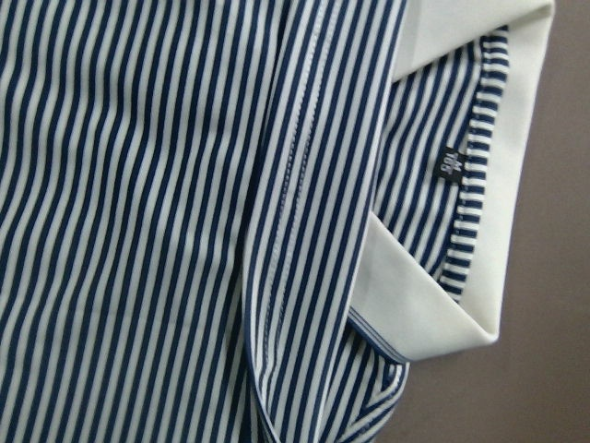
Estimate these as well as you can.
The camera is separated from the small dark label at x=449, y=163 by 8 inches.
